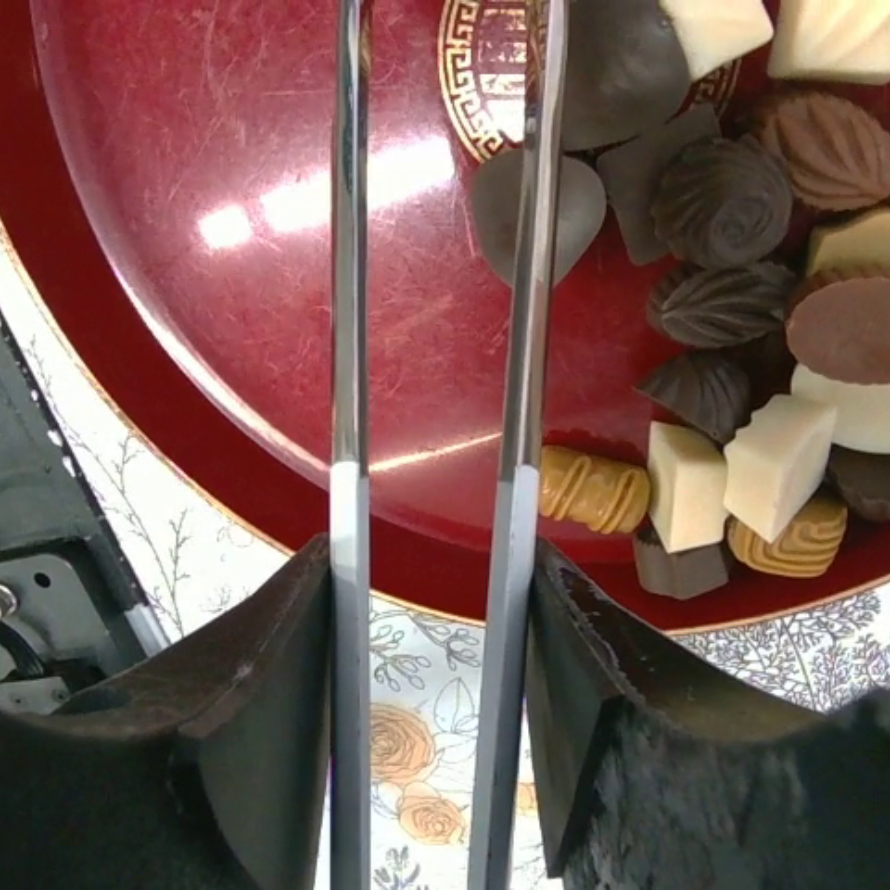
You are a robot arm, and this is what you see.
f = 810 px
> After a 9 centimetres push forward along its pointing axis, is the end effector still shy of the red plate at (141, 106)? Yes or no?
yes
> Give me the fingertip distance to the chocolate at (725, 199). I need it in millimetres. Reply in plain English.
Straight-line range from the fingertips to the chocolate at (725, 199): 95 millimetres.
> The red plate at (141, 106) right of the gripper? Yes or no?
no
